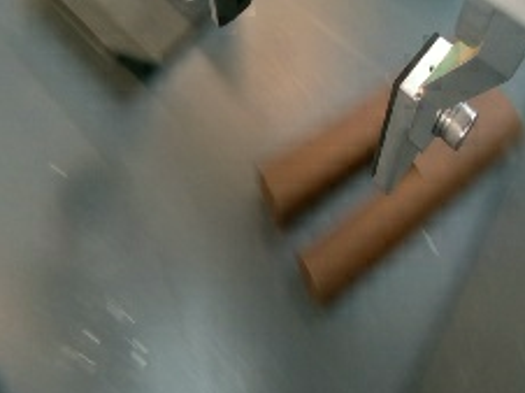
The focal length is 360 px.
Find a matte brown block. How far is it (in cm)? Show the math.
Pixel: (379, 226)
Edges: (309, 287), (512, 106)
Span in pixels = sqrt((512 - 309)^2 + (287 - 106)^2) = 272 px
Real span ≈ 15.0 cm
Depth = focal length * real span / span in pixels = 360 * 15.0 / 272 = 19.9 cm
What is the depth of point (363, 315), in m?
0.188
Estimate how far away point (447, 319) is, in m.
0.180
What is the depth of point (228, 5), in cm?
16.8
